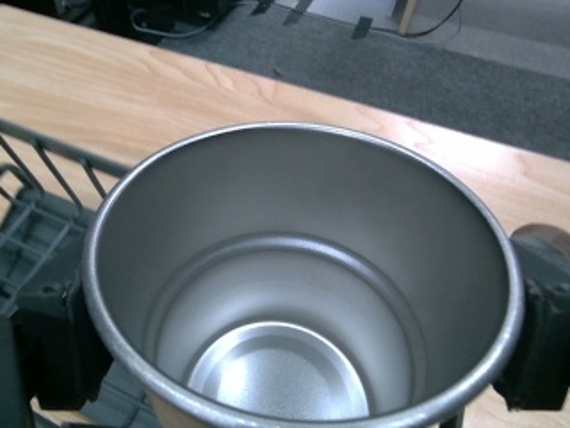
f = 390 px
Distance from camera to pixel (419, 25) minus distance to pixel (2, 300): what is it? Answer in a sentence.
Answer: It's 129.5cm farther away.
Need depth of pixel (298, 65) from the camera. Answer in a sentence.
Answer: The camera is 136.3cm from pixel (298, 65).
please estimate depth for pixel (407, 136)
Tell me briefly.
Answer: Roughly 30.2cm from the viewpoint.
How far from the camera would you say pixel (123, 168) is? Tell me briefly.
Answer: Estimated at 15.0cm.
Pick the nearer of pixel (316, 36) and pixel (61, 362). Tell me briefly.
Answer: Closer: pixel (61, 362)
